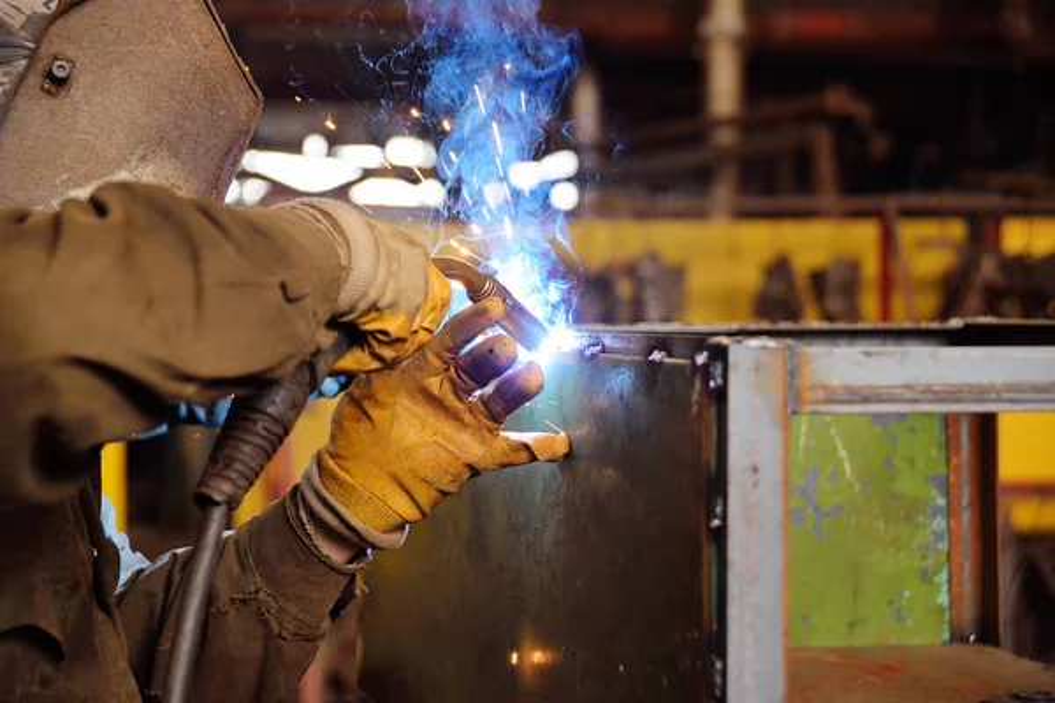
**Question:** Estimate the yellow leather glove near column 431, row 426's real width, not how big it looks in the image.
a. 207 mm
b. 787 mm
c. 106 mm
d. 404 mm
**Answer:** c.

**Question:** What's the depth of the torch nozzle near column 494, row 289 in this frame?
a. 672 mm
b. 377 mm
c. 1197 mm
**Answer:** c.

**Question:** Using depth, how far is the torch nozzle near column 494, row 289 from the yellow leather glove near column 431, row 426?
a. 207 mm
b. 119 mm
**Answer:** b.

